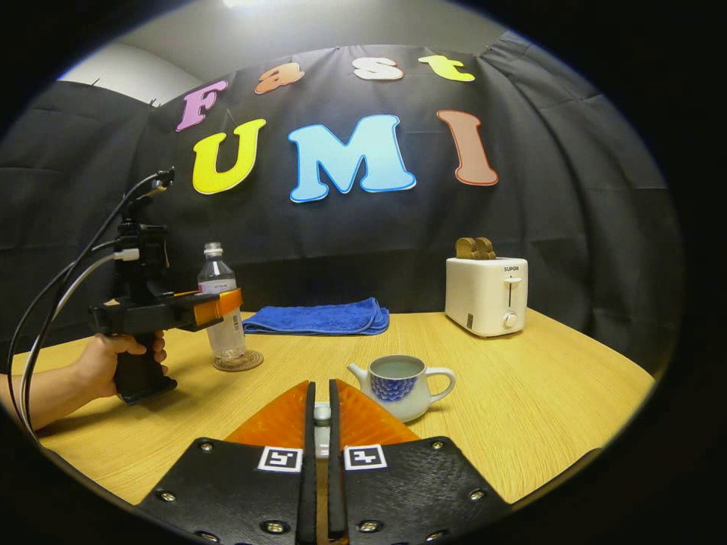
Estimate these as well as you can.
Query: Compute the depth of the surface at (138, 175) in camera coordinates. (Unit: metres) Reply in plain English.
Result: Along the camera's viewing axis, the surface at (138, 175) is 0.62 m out.
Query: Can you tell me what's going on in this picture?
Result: A hand on the left holds a gripper up to a plastic bottle on a wooden table, with a small teapot, a folded blue towel and a white toaster nearby, while another gripper points in from the bottom and colourful letters reading "Fast UMI" hang on a black backdrop.
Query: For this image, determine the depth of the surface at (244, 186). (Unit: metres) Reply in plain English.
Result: The estimated depth of the surface at (244, 186) from the camera is 0.63 m.
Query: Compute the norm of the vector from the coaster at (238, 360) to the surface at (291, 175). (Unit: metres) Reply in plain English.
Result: A string stretched from the coaster at (238, 360) to the surface at (291, 175) would measure 0.57 m.
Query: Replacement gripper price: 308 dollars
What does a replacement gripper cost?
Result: 308 dollars
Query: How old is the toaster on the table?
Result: I can't tell the toaster's age from a photo.
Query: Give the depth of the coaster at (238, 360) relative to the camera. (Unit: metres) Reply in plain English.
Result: The camera's distance to the coaster at (238, 360) comes out to 0.33 m.
